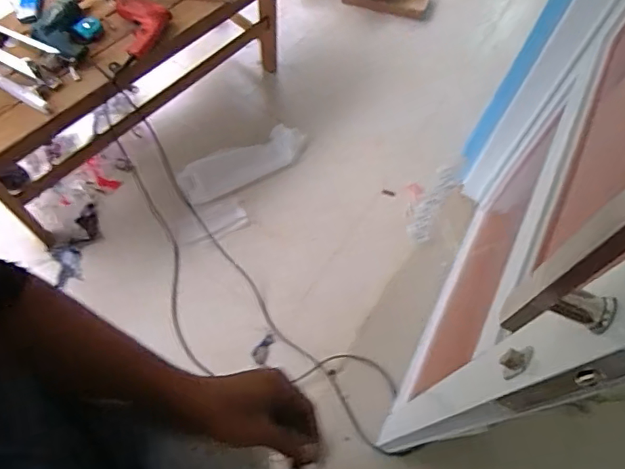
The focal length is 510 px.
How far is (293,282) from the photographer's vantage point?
1.56m

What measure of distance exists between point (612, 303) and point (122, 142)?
1.53 m

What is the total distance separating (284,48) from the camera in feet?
6.90

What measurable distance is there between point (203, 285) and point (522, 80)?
105.8cm

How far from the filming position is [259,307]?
1517 mm

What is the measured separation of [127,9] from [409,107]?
3.339ft

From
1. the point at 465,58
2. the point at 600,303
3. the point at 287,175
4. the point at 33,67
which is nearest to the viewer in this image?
the point at 600,303

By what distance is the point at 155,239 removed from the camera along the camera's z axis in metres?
1.59

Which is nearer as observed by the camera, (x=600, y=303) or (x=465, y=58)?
(x=600, y=303)

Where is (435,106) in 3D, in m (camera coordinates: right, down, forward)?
(0.451, -0.469, 1.854)

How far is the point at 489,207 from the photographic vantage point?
1.50 meters

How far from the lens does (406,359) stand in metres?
1.38

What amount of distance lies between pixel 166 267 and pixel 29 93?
1.993 ft

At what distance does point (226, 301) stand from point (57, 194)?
63.0cm

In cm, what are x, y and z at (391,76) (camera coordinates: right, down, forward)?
(30.6, -61.2, 195.0)

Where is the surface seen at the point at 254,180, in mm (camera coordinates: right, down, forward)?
(-191, -176, 1664)

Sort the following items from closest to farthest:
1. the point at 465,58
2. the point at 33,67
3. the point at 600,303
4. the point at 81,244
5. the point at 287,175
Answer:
the point at 600,303
the point at 33,67
the point at 81,244
the point at 287,175
the point at 465,58

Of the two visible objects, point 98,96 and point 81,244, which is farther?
point 81,244

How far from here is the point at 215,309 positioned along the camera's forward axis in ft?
4.97

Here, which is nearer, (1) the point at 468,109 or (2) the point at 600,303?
(2) the point at 600,303

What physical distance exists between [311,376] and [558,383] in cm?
102.6

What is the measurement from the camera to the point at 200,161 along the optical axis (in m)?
1.66

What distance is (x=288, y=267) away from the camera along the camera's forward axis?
1580 mm
